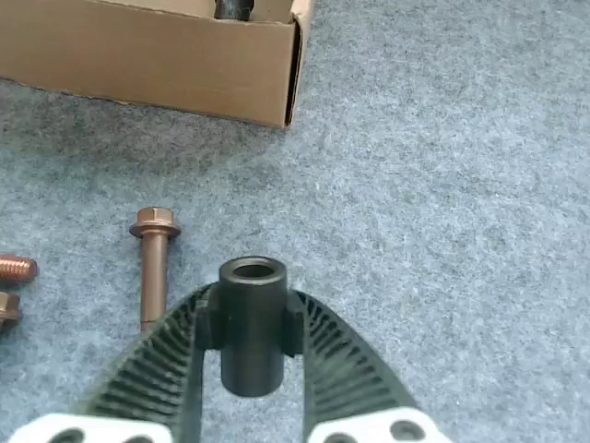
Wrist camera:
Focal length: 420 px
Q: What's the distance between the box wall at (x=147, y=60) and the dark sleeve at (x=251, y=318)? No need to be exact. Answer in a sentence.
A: The direct distance between the box wall at (x=147, y=60) and the dark sleeve at (x=251, y=318) works out to 12 cm.
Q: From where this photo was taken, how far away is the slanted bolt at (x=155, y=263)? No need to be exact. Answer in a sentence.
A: The range from the camera to the slanted bolt at (x=155, y=263) is 17 cm.
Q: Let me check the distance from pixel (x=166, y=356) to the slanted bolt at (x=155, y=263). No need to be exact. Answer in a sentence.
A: The straight-line distance between pixel (x=166, y=356) and the slanted bolt at (x=155, y=263) is 8 cm.
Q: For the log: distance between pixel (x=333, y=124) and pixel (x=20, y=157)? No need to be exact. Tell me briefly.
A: Straight-line distance, pixel (x=333, y=124) to pixel (x=20, y=157): 15 cm.
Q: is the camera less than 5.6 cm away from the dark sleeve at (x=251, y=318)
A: nope
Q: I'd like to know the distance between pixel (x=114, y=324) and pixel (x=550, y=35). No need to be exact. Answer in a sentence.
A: A string stretched from pixel (x=114, y=324) to pixel (x=550, y=35) would measure 28 cm.
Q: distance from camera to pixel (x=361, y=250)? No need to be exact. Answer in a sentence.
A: Along the camera's viewing axis, pixel (x=361, y=250) is 18 cm out.
